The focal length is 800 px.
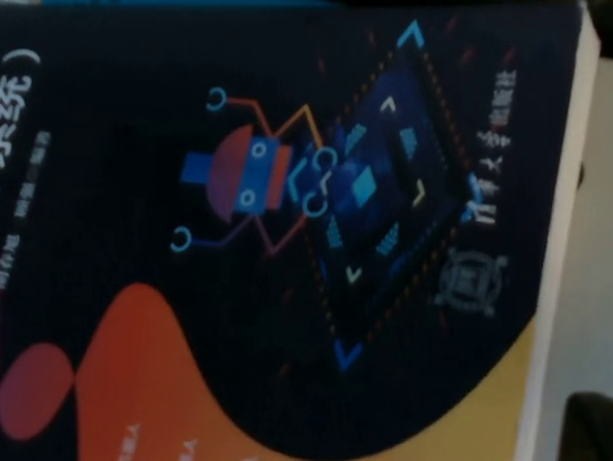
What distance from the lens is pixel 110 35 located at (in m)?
0.229

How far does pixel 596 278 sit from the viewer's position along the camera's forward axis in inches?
7.11

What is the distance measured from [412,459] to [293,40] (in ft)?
0.346

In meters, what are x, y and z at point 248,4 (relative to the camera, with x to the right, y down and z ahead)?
(-0.017, -0.067, 0.240)

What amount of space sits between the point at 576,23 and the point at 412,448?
9.8 cm

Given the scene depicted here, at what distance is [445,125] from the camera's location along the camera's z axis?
0.181 metres

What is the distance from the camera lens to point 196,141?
207mm

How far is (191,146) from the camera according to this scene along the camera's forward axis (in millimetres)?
207

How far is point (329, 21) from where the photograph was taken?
201 millimetres

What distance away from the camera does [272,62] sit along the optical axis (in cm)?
20.4

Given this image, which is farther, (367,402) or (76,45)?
(76,45)

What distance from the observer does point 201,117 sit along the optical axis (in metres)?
0.208

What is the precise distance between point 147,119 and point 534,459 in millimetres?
128

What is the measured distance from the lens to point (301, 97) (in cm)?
19.8

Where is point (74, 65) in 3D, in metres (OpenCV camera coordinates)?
(-0.066, -0.047, 0.231)

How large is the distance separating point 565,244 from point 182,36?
113 mm

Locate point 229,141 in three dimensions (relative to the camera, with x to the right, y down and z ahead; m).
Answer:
(-0.019, -0.023, 0.203)

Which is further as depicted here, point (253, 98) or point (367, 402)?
point (253, 98)

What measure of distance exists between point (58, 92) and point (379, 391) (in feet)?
0.422
